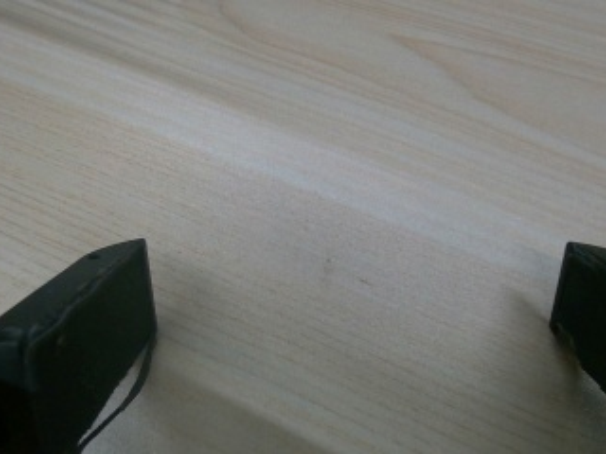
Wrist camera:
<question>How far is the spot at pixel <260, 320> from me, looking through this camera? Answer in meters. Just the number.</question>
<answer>0.102</answer>
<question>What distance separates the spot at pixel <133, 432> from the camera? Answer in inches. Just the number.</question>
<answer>3.6</answer>
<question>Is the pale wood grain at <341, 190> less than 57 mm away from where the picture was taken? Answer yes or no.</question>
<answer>No.</answer>
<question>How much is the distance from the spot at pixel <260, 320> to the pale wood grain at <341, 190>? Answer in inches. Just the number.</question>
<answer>1.7</answer>
